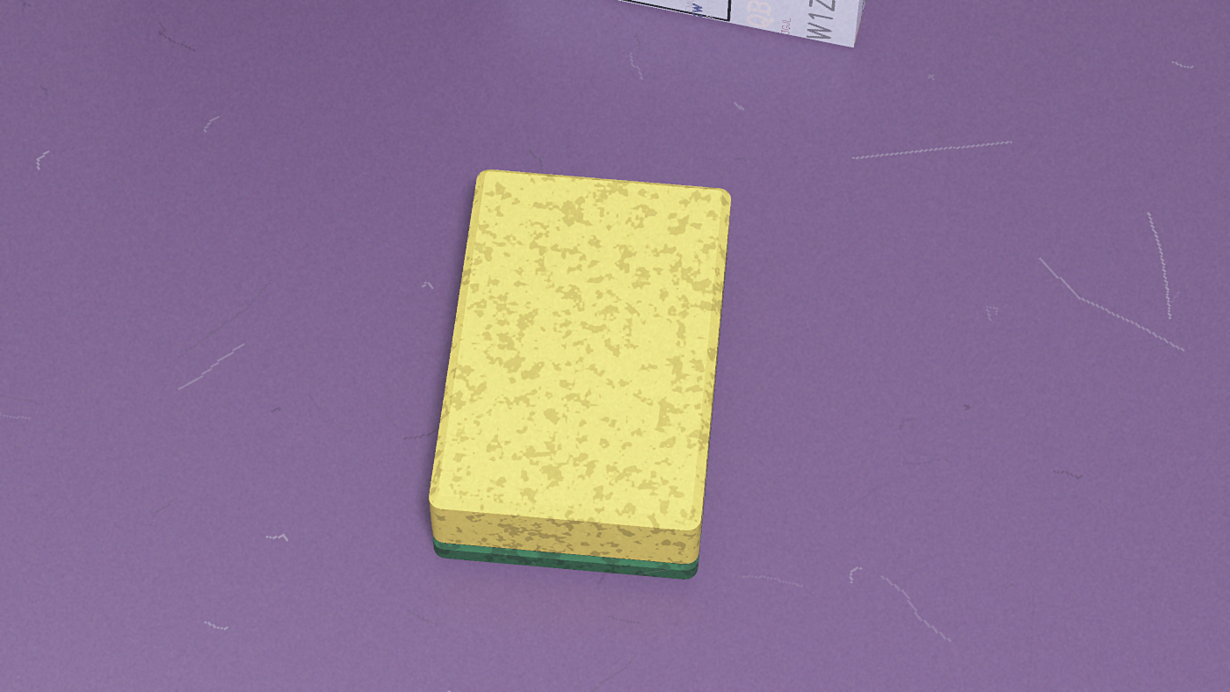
**Question:** camera to the surface at column 459, row 471 distance pls
Use a full sentence.
**Answer:** The distance from the camera to the surface at column 459, row 471 is 626 mm.

**Question:** depth from camera for the sponge at column 582, row 375
Use a full sentence.
**Answer:** The depth at the sponge at column 582, row 375 is 639 mm.

**Question:** What's the range from the camera to the surface at column 212, row 445? Use a full sentence.
**Answer:** From the lens, the surface at column 212, row 445 is about 658 mm away.

